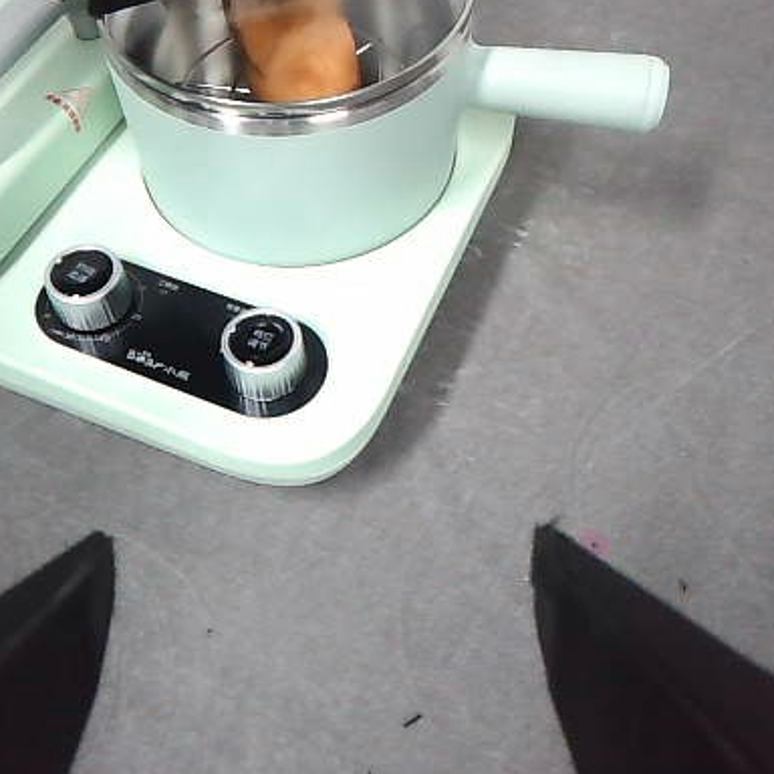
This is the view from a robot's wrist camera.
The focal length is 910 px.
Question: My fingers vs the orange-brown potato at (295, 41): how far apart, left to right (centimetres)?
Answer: left: 1.1 centimetres

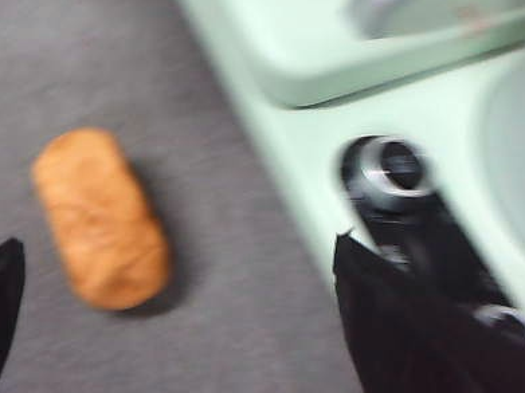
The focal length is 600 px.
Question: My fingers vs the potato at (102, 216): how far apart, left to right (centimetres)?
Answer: left: 3.7 centimetres

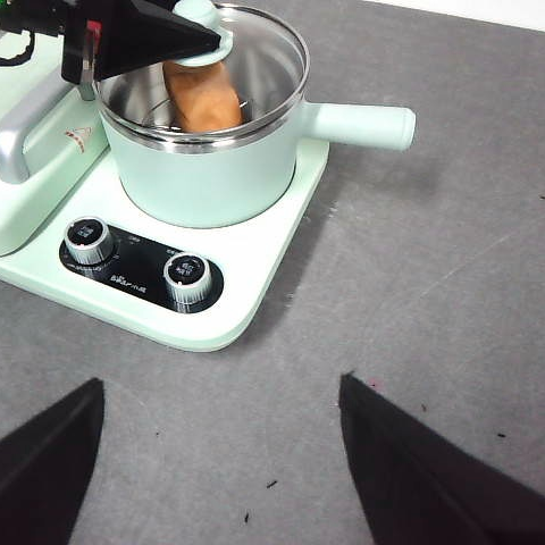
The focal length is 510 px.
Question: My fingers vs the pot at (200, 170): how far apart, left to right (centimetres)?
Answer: left: 1.4 centimetres

